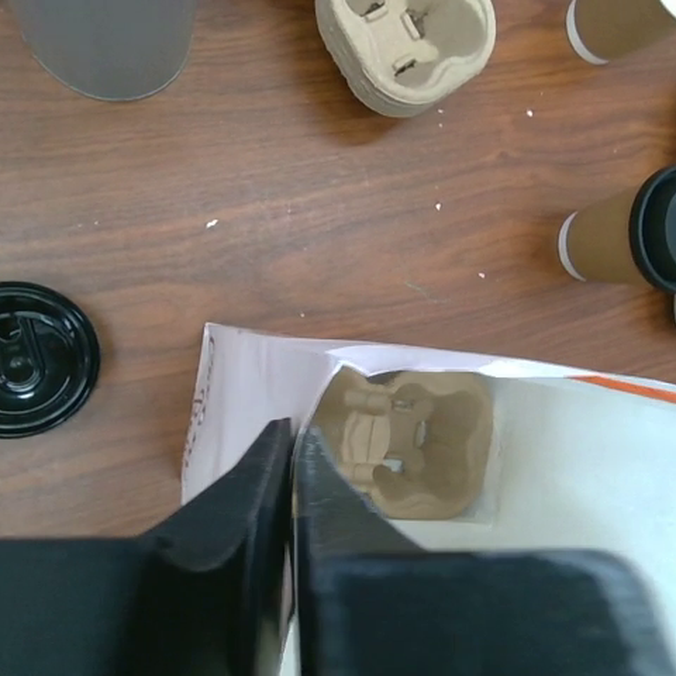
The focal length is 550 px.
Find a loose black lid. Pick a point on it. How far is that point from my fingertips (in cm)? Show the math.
Where the fingertips would meet: at (294, 433), depth: about 14.8 cm
Loose black lid: at (9, 357), depth: about 31.9 cm
Ahead = object depth - fingertip depth = 31.9 - 14.8 = 17.1 cm
Right of the fingertips: about -17.6 cm
Down from the fingertips: about -1.6 cm
Total distance = sqrt(ahead^2 + right^2 + down^2) = sqrt(17.1^2 + (-17.6)^2 + (-1.6)^2) = 24.6 cm
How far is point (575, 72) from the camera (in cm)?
45.9
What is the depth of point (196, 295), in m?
0.37
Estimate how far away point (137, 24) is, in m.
0.27
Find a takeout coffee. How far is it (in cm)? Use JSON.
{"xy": [647, 233], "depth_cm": 36.7}
